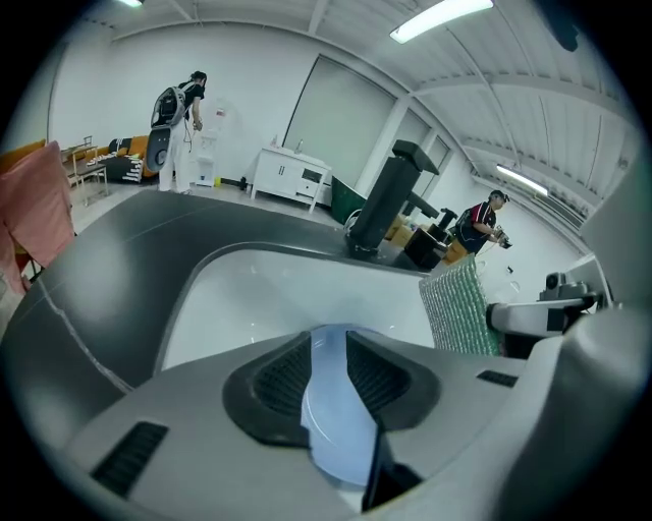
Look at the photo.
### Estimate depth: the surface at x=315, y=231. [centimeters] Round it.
25 centimeters

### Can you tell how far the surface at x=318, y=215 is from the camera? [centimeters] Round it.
237 centimeters

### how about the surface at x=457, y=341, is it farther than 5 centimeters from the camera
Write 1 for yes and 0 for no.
1

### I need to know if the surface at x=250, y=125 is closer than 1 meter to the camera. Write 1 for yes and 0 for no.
0

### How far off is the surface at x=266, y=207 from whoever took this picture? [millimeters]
1969 millimeters

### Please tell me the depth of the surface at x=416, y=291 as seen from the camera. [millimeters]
292 millimeters

